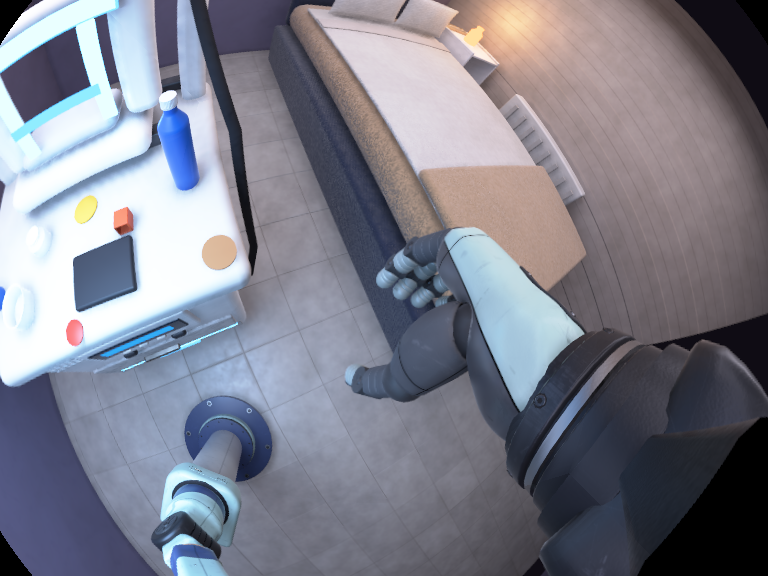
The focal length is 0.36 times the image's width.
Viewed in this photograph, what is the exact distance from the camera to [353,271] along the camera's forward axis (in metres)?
1.676

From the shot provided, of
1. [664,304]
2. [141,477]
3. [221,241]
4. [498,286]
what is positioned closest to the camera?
[498,286]

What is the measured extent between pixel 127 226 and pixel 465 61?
2.636m

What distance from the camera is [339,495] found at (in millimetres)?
1264

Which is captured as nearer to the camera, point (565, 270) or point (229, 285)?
point (229, 285)

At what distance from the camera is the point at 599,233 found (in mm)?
1866

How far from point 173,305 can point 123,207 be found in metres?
0.288

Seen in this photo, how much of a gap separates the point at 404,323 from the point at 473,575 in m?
2.492

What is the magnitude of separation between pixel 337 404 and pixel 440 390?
701 mm

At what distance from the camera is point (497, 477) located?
1.724 m

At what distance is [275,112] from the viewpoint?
1.732 meters

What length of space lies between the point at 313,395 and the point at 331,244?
2.957 feet

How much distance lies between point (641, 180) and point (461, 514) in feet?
9.706

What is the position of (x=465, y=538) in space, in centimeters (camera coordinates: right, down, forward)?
(64.9, 199.6, 146.5)

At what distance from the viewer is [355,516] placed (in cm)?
125.3

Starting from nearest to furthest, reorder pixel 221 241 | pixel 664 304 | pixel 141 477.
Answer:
pixel 221 241 → pixel 141 477 → pixel 664 304

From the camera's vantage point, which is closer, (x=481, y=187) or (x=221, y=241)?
(x=221, y=241)

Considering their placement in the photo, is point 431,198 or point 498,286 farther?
point 431,198

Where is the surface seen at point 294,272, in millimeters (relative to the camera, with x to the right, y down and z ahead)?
(-515, -89, 1519)

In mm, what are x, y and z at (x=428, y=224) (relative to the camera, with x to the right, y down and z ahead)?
(188, -268, 1124)

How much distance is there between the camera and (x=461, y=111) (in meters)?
1.430

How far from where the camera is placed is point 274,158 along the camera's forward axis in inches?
64.47

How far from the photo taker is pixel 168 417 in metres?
1.009
